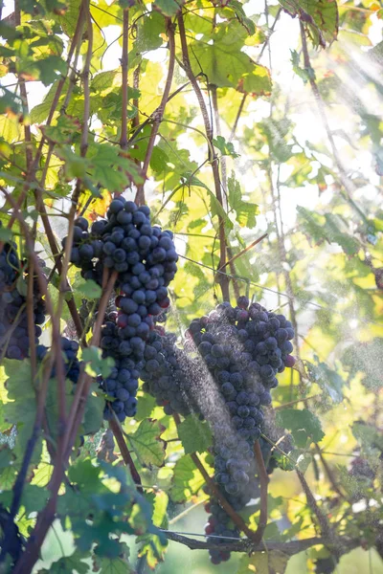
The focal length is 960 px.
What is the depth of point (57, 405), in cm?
72.1
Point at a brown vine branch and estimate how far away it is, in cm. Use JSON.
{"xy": [212, 160], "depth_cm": 100.0}
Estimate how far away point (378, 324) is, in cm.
125.0
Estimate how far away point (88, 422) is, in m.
0.738
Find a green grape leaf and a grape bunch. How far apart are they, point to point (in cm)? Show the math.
Green grape leaf: pixel (153, 540), depth ~ 87.8 cm
Grape bunch: pixel (241, 388), depth ~ 89.7 cm
Gap in the image plane ~ 15.9 cm
Depth gap = 89.7 - 87.8 = 1.9 cm
Total distance = sqrt(gap in the image plane**2 + depth gap**2) = sqrt(15.9**2 + 1.9**2) = 16.0 cm
